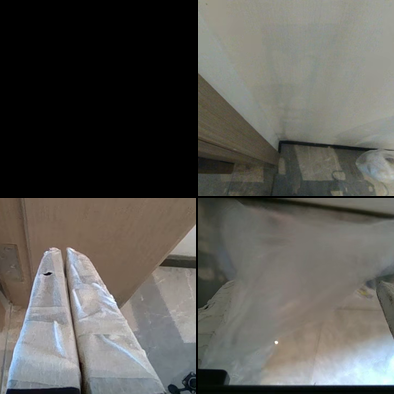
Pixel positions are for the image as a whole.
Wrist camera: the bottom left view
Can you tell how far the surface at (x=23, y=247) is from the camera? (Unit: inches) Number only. 16.0
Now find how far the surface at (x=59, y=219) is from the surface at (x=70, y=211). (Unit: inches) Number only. 0.8
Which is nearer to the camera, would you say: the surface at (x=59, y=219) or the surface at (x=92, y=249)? surface at (x=59, y=219)
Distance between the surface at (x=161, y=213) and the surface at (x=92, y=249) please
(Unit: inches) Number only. 4.3
